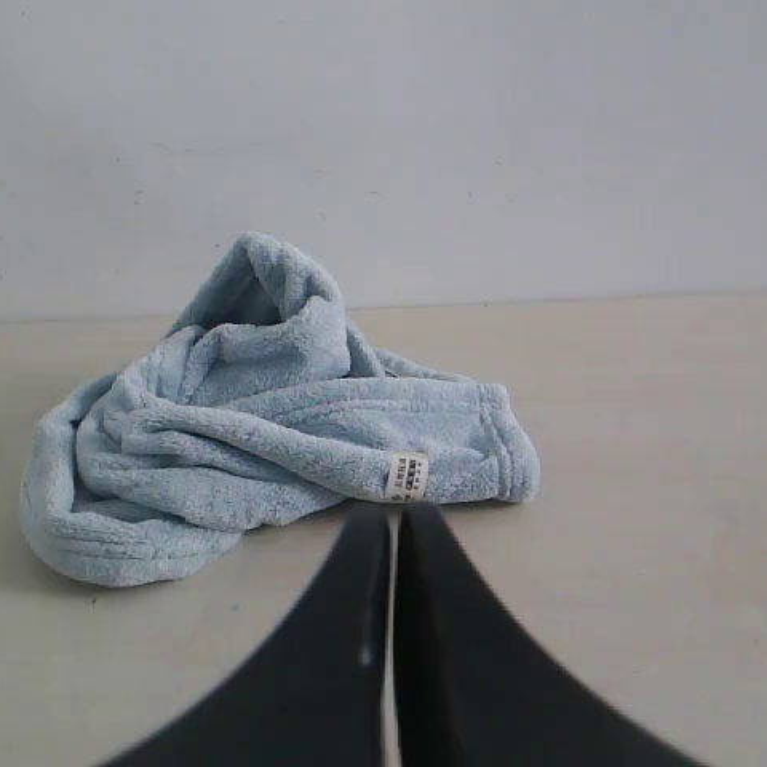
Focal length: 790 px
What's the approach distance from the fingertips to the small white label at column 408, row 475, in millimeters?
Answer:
260 mm
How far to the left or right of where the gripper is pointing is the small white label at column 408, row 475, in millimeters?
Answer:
7 mm right
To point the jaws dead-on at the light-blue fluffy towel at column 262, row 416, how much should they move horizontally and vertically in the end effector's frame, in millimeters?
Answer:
71 mm left, 109 mm down
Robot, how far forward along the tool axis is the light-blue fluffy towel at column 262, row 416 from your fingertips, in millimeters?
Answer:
287 mm
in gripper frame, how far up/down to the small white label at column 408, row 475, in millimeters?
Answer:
130 mm down
